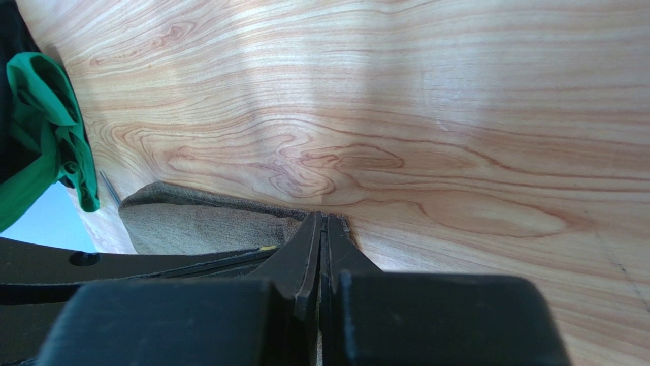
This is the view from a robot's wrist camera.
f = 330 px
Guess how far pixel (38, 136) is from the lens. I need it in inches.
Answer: 16.1
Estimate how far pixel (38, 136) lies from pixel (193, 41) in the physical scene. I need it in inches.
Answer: 14.6
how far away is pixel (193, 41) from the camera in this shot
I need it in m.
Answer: 0.175
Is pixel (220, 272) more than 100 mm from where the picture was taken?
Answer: yes
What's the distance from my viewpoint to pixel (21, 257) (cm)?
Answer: 10.9
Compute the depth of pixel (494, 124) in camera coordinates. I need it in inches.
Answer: 3.7
